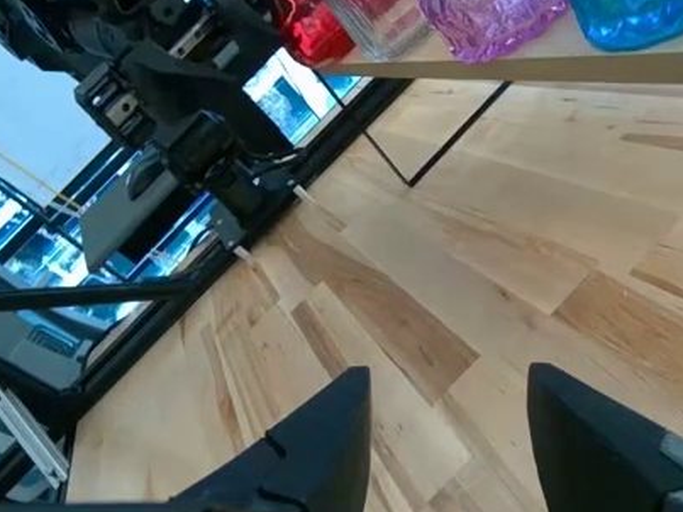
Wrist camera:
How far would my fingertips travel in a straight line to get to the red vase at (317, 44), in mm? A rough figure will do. 359
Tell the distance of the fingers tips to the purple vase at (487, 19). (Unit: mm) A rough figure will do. 171
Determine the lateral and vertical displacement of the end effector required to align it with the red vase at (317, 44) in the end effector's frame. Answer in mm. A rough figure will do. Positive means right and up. [-71, 85]
